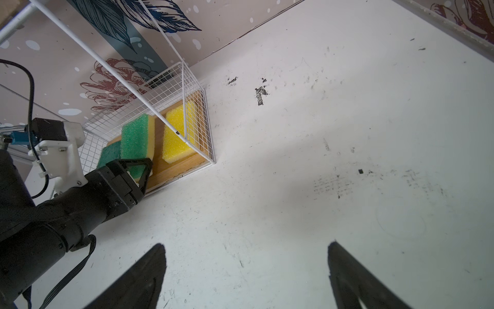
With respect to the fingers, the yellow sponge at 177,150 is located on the left.
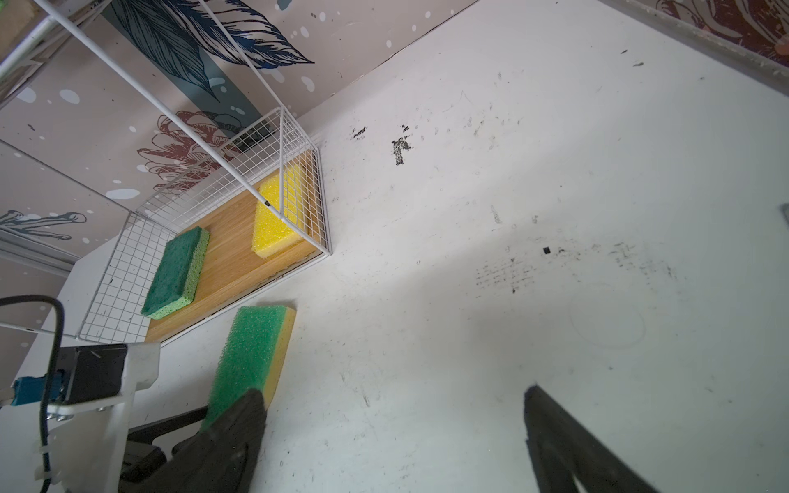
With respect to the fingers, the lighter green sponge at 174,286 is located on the left.
